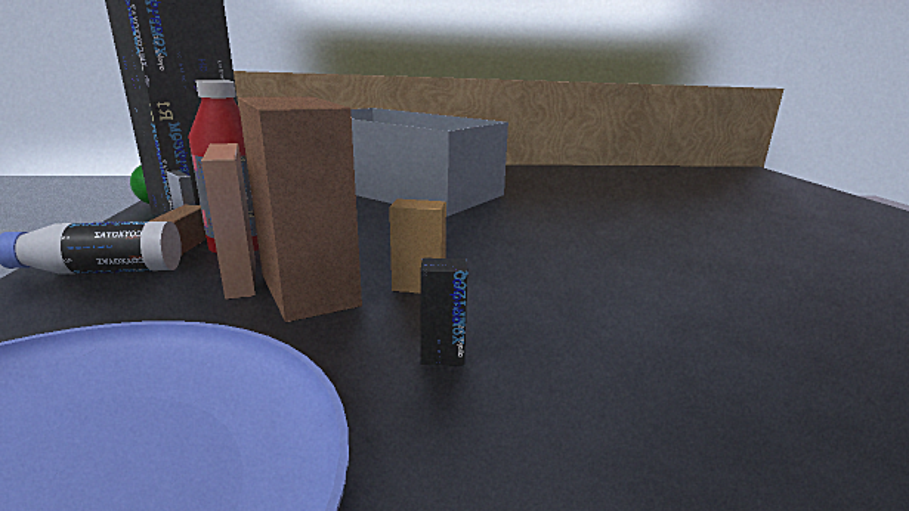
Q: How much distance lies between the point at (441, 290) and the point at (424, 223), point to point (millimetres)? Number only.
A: 104
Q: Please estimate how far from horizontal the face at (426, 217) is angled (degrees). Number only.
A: 90
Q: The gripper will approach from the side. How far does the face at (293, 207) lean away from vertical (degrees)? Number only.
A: 0
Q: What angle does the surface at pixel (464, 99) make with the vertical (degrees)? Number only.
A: 0
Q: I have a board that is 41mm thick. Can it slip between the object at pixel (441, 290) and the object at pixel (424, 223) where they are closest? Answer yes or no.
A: yes
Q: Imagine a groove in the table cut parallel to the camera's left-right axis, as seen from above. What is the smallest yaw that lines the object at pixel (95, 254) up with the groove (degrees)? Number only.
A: 8
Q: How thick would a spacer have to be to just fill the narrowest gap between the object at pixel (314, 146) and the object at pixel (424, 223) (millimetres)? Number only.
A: 30
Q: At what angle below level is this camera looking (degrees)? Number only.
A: 21
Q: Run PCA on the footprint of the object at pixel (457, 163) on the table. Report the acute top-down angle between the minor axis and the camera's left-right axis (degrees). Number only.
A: 55
